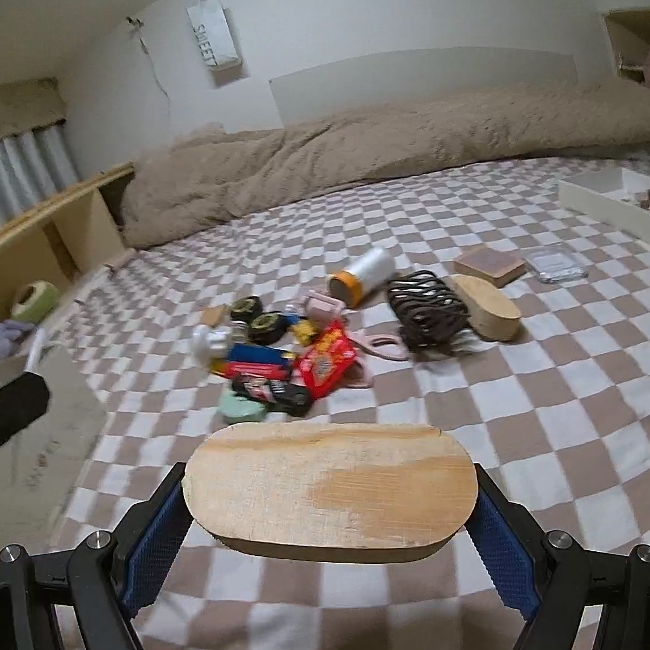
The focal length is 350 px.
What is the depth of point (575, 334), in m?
0.260
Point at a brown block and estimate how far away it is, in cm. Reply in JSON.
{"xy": [490, 264], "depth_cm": 36.8}
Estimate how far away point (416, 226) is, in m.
0.525
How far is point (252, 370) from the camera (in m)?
0.334
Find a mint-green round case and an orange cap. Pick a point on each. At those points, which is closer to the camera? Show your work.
Mint-green round case: pixel (241, 407), depth ≈ 30.6 cm
Orange cap: pixel (352, 289), depth ≈ 37.5 cm
Compare the depths: 30.6 < 37.5
Closer: mint-green round case
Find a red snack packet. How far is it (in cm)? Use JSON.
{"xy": [325, 365], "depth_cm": 30.4}
